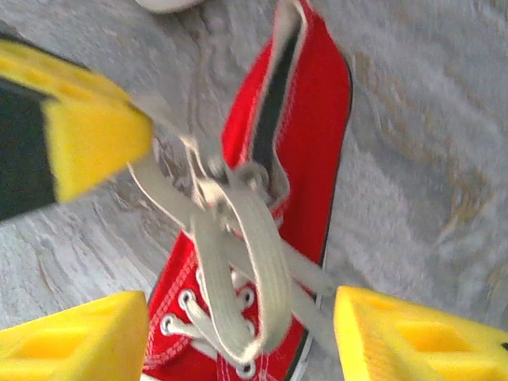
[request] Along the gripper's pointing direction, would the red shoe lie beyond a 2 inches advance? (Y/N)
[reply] Y
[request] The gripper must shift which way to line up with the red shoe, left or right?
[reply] right
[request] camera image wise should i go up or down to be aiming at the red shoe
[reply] up
